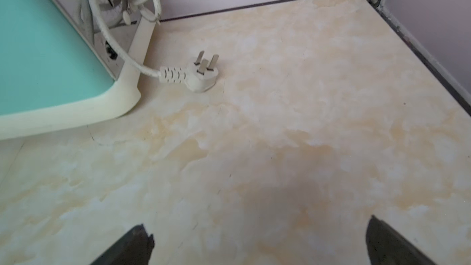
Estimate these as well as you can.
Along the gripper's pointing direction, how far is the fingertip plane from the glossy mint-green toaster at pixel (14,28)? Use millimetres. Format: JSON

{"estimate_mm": 113}

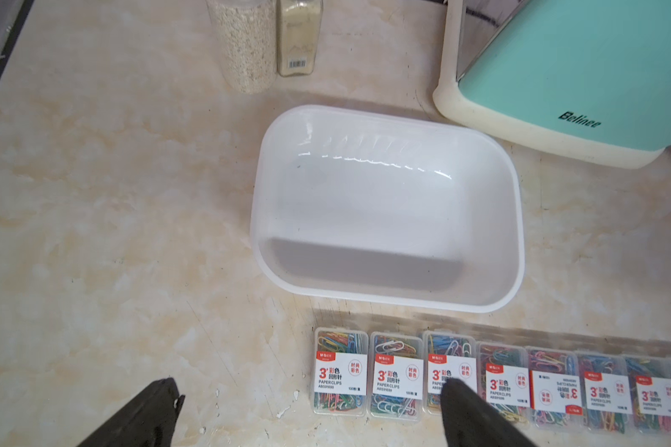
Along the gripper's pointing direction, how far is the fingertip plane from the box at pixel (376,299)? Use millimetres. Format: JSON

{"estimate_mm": 148}

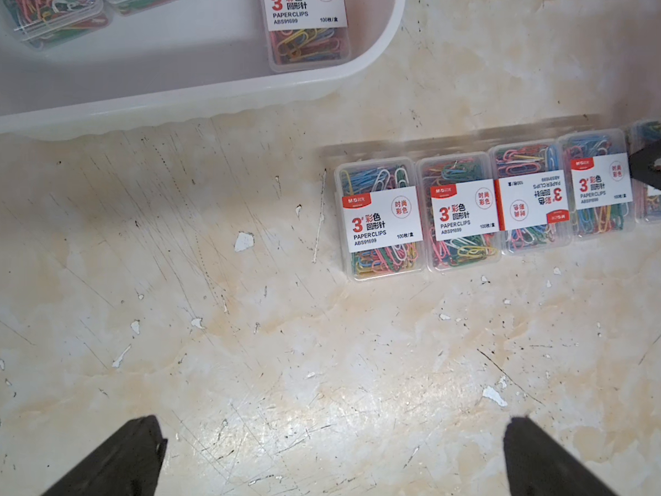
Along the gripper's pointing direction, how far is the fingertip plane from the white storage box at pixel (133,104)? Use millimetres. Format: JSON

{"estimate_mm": 109}

